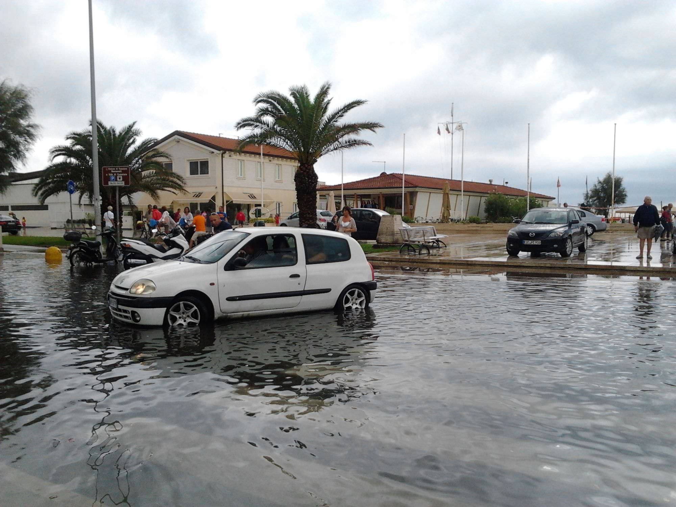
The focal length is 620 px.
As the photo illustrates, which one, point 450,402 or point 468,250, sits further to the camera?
point 468,250

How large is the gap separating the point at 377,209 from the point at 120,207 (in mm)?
14219

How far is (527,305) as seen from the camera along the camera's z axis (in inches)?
426

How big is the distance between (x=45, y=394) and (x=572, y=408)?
15.0 ft

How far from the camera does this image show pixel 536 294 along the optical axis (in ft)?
40.5

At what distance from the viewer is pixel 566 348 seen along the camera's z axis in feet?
24.1

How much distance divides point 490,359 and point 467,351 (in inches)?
18.7

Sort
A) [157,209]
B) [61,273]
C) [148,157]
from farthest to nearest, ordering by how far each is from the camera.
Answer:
[148,157], [157,209], [61,273]

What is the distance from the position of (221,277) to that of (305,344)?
69.1 inches

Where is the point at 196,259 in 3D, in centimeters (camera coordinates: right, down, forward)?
(-210, 8, 917)

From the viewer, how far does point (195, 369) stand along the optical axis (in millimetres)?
6422

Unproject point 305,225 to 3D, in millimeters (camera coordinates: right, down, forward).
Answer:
(-1317, -1112, 25031)

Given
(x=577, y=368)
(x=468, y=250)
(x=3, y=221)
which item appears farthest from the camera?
(x=3, y=221)

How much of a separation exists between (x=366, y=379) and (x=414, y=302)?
5.39 m

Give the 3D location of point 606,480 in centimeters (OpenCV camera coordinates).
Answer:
(167, 140, 384)

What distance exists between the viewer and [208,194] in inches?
1980

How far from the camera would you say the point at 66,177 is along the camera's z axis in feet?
107

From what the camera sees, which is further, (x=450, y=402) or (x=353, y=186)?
(x=353, y=186)

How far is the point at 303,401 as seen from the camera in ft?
17.5

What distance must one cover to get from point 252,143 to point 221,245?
18.7 meters

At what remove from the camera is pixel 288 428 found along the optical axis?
469 cm

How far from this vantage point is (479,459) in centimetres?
411

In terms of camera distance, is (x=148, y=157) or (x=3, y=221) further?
(x=3, y=221)
